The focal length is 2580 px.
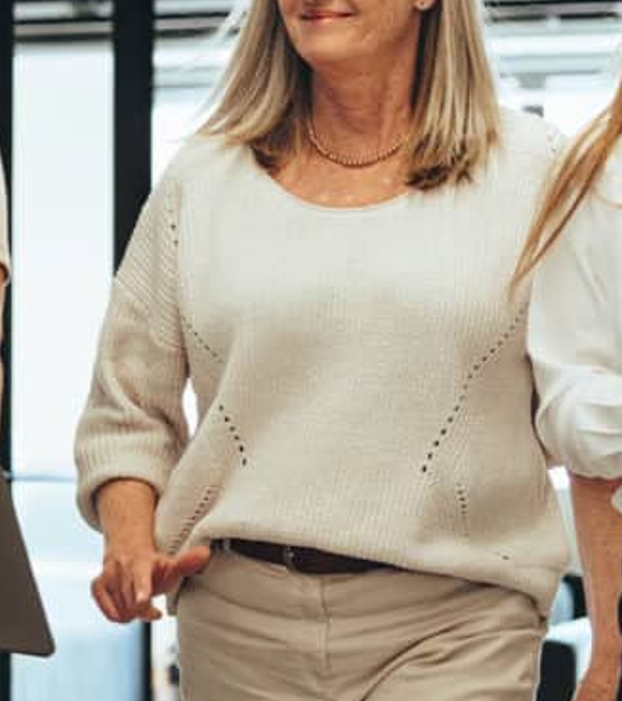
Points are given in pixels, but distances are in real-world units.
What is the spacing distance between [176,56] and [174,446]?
11514 millimetres

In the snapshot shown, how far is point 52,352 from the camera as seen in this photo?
584cm

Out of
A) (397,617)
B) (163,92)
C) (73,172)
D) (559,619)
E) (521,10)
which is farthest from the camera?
(163,92)

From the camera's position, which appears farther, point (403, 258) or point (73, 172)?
point (73, 172)

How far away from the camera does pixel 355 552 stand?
104 inches

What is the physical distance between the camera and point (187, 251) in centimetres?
283

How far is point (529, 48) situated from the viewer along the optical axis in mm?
13466

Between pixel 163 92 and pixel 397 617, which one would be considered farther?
pixel 163 92

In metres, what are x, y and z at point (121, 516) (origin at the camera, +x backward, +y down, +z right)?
(-2.83, 0.18, -0.21)

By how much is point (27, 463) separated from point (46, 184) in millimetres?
628

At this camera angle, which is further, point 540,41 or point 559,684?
point 540,41

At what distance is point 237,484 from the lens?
2712 millimetres

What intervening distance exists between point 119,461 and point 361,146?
1.44 ft

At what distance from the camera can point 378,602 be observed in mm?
2648

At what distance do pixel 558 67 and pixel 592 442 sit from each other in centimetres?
1169

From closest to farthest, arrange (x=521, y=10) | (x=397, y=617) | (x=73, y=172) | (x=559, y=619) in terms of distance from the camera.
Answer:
(x=397, y=617)
(x=73, y=172)
(x=559, y=619)
(x=521, y=10)

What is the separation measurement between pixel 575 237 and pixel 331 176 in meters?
0.29

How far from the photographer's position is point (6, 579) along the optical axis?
2.42 metres

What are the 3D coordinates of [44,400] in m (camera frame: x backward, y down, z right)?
(-5.80, 0.11, -0.60)

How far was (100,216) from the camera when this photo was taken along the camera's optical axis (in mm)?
6039

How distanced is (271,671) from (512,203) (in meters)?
0.55

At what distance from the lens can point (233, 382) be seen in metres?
2.74

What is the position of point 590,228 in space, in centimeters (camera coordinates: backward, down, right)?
(-268, -13, 29)
